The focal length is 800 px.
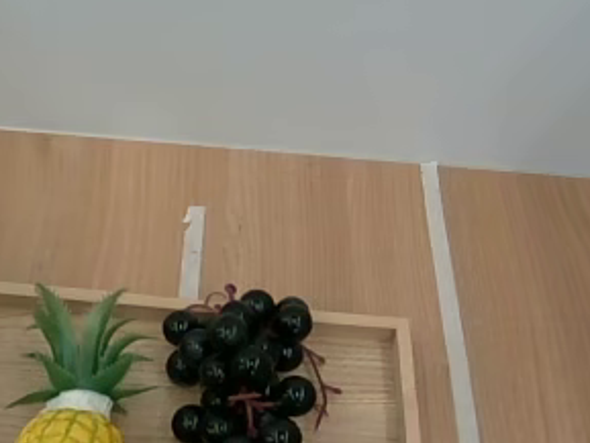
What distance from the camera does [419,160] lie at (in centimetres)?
58.2

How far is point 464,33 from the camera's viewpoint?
50.2cm

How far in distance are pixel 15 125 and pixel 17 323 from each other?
17.1cm

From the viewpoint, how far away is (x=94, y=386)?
374 mm

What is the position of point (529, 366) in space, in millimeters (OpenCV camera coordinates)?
(140, 88, 484)

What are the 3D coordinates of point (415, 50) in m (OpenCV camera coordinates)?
(0.073, -0.105, 0.510)

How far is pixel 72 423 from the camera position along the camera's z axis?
1.166 feet

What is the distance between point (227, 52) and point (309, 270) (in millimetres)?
147

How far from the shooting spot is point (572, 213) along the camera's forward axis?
57.0 centimetres

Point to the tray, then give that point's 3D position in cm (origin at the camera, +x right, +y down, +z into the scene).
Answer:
(366, 423), at (3.9, 11.2, 43.5)

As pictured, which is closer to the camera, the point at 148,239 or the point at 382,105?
the point at 148,239

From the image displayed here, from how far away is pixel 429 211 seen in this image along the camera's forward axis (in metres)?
0.56

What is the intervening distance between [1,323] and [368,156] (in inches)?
11.00

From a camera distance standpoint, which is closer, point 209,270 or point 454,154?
point 209,270

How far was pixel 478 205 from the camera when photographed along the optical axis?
0.56 metres

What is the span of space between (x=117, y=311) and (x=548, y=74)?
308mm

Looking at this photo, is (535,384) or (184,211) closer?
(535,384)

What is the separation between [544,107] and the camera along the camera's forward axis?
54.7cm
